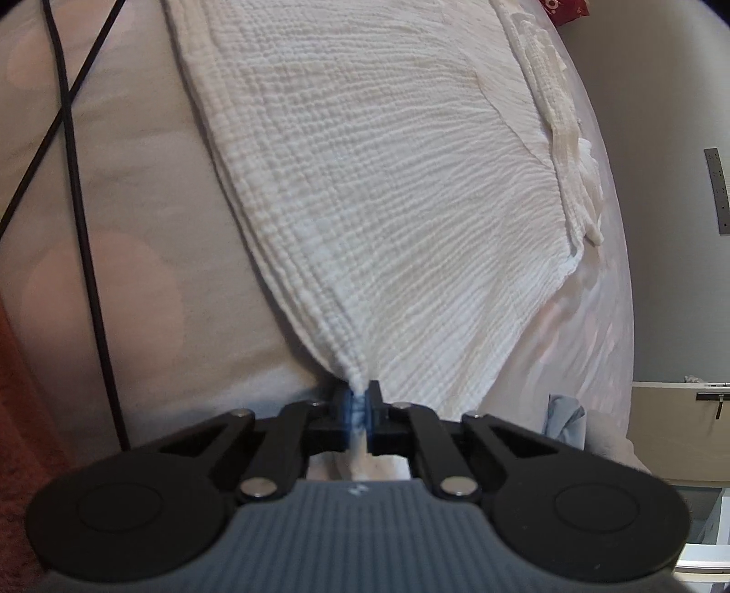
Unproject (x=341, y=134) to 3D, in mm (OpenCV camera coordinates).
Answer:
(-10, -90, 162)

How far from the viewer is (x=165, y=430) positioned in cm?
10.8

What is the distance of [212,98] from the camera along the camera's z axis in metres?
0.119

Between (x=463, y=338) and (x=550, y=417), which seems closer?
(x=463, y=338)

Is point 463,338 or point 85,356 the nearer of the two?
point 85,356

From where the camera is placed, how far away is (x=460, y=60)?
0.785ft

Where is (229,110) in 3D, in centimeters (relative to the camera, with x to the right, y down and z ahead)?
(-5.8, -8.7, 12.4)

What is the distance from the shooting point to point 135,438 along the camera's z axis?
0.100 m

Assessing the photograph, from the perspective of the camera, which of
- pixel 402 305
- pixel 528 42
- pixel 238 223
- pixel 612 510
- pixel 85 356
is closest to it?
pixel 612 510

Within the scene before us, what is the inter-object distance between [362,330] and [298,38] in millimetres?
165

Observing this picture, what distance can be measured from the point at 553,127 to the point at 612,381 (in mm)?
529

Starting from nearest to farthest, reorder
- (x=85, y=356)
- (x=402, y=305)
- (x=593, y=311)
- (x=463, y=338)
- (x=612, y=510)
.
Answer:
(x=612, y=510) → (x=85, y=356) → (x=402, y=305) → (x=463, y=338) → (x=593, y=311)

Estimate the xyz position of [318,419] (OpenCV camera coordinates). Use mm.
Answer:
(-12, 34, 96)

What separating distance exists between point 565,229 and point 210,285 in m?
0.404

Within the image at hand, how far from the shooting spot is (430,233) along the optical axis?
0.656 feet

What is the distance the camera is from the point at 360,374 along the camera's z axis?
13.7cm

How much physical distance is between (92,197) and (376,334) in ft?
0.457

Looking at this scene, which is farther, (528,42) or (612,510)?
(528,42)

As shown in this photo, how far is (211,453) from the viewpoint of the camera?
0.212 ft

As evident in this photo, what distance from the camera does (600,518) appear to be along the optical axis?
0.039 m

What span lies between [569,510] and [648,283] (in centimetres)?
195.8

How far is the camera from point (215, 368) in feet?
0.403

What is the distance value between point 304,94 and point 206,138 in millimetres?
59
